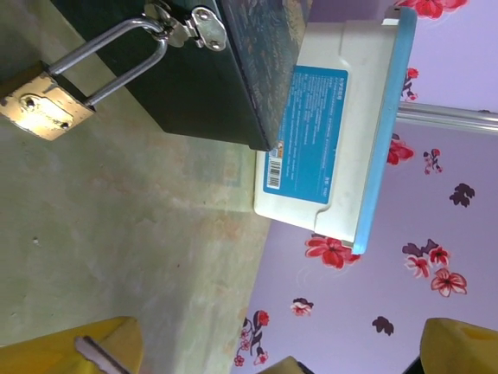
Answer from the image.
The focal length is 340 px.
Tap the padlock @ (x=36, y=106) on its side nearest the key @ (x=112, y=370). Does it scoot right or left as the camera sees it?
Left.
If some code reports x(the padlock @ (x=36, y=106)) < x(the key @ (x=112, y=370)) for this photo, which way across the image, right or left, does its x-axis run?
Right.
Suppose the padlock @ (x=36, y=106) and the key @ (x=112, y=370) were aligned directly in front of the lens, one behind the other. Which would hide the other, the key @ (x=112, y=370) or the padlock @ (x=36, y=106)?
The key.
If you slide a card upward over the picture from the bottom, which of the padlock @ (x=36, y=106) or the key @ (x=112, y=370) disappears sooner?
The key.
